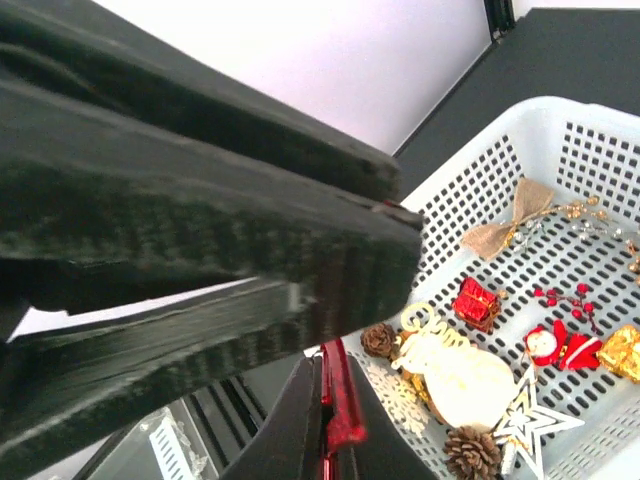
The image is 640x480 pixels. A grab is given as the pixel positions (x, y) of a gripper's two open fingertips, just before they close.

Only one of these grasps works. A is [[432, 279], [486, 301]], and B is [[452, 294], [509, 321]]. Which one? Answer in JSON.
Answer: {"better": "B", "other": "finger_hits_object"}

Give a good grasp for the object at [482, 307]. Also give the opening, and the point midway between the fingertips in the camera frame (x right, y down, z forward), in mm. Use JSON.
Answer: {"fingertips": [[448, 321], [507, 296]], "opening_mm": 63, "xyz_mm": [166, 70, 400]}

